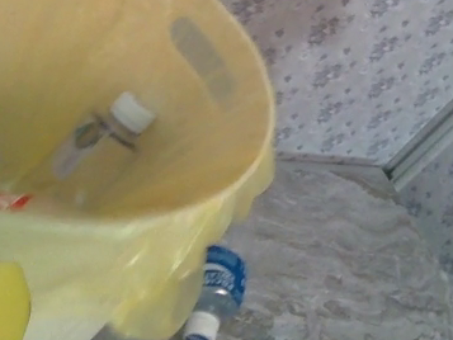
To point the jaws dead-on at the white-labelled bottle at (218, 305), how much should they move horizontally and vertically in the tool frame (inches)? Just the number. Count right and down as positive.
(-1.8, 12.3)
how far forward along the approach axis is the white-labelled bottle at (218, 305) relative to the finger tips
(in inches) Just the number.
11.0
